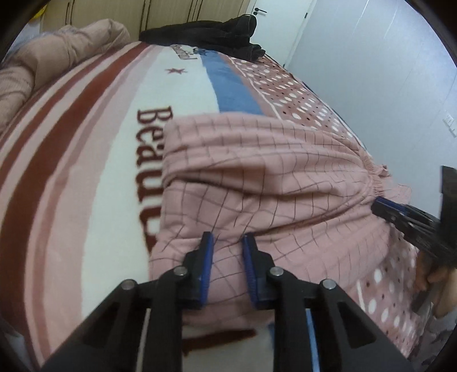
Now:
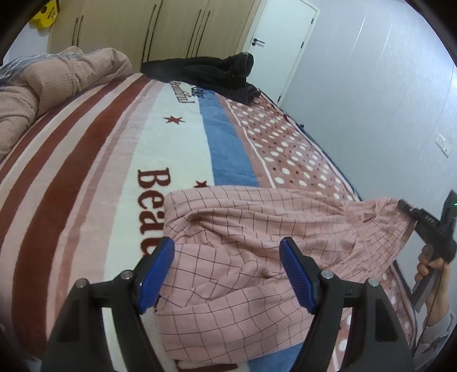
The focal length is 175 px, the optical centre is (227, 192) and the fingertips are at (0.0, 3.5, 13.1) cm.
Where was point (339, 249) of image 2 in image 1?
[352, 193]
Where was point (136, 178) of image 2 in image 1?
[135, 117]
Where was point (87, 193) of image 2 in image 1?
[81, 137]
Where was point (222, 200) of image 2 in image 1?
[233, 128]
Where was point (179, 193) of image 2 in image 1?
[186, 118]
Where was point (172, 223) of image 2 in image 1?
[173, 147]
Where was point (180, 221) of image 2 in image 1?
[184, 145]
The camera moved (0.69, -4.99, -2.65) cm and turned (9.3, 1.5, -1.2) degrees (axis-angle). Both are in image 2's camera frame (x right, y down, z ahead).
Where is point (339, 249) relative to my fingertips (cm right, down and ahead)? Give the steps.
In image 1: (352, 193)
Lens distortion: too large to triangulate
Depth by eye: about 19.6 cm
Right of the camera: about 15.5 cm
Down from the camera: about 7.9 cm
From the fingertips = (right, down, depth) - fingertips = (15.5, 7.9, 19.6) - (0.0, 3.5, 13.1) = (15.5, 4.4, 6.5) cm
Between the fingers? no
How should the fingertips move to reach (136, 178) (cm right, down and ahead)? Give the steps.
In image 1: (135, 117)
Lens distortion: too large to triangulate
Depth by eye: about 23.7 cm
Right of the camera: about -13.5 cm
Down from the camera: about -2.2 cm
From the fingertips = (right, down, depth) - fingertips = (-13.5, -2.2, 23.7) - (0.0, 3.5, 13.1) = (-13.5, -5.7, 10.6) cm
Between the fingers? no
